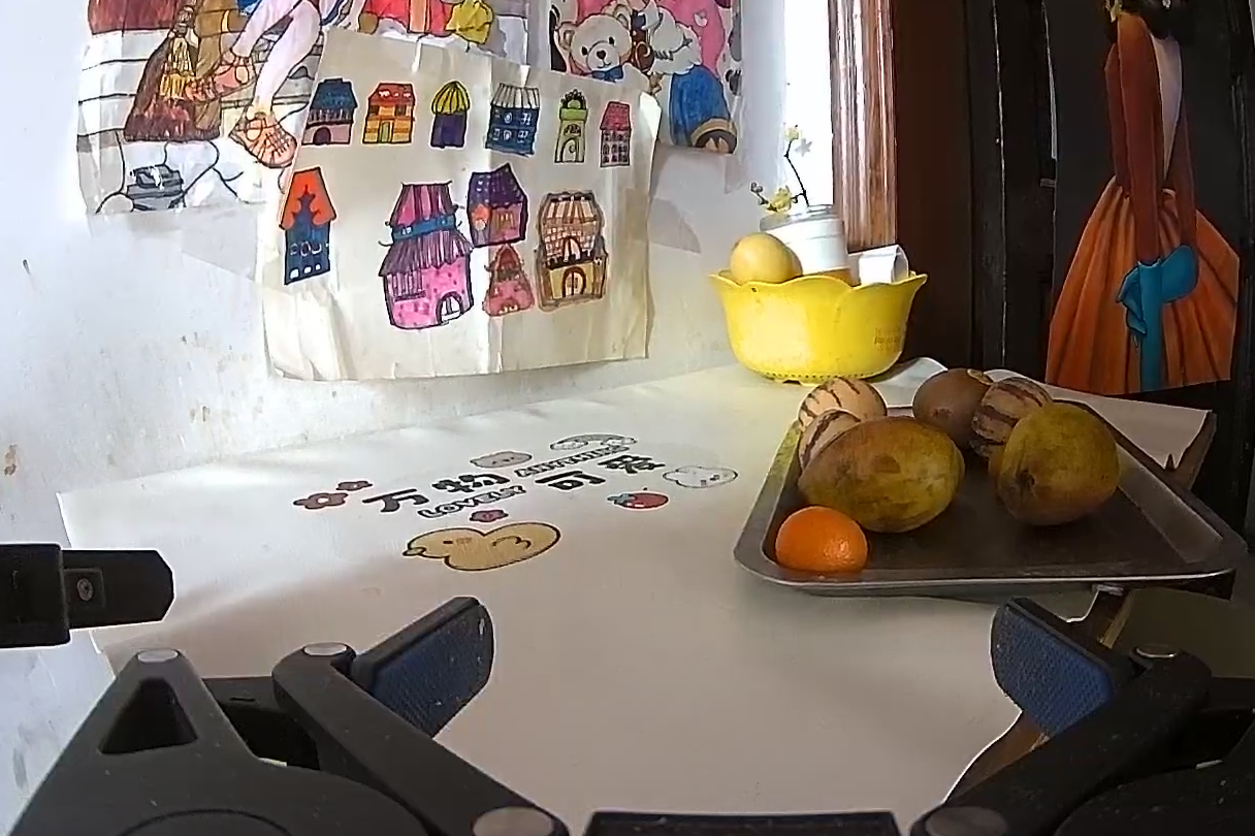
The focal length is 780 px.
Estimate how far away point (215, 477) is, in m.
0.40
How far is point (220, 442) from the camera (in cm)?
43.9
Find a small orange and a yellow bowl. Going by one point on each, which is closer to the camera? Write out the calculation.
Small orange: at (815, 539), depth ≈ 27.3 cm
Yellow bowl: at (810, 329), depth ≈ 67.3 cm
Comparison: 27.3 < 67.3
Closer: small orange
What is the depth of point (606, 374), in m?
0.70
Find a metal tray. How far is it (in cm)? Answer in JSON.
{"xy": [1154, 535], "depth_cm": 30.4}
